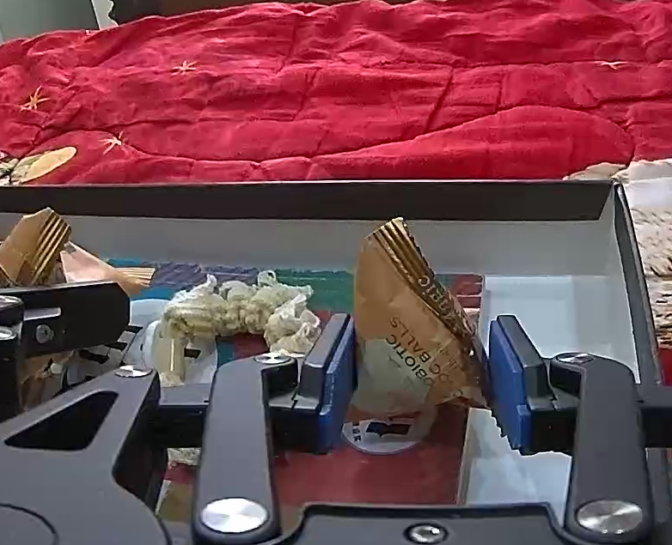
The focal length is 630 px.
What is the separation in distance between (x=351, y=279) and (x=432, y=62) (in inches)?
7.97

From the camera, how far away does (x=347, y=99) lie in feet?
1.156

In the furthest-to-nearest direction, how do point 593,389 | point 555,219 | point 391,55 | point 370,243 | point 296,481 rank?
point 391,55
point 555,219
point 296,481
point 370,243
point 593,389

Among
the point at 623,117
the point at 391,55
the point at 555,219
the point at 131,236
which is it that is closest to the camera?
the point at 555,219

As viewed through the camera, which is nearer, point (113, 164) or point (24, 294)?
point (24, 294)

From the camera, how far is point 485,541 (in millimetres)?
57

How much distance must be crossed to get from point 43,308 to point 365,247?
3.48 inches

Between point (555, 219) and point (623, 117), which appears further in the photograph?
point (623, 117)

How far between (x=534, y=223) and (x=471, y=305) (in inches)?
1.41

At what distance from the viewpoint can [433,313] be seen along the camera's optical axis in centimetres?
13.8

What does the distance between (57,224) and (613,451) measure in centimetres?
16.5

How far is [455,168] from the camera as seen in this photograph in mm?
283

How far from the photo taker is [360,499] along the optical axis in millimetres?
168

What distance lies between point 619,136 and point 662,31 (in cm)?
13.1

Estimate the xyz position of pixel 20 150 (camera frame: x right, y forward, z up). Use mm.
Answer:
(-221, 400, 75)

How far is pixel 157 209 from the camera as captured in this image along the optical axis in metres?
0.252

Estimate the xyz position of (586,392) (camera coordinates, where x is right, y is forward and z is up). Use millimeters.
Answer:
(35, 85, -18)

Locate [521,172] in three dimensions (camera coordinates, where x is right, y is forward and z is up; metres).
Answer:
(0.082, 0.274, 0.044)

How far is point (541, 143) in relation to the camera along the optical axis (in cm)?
28.4

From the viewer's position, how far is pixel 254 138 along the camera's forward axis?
0.339 m

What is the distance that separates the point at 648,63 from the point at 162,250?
11.15 inches

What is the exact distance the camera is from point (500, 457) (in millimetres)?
169
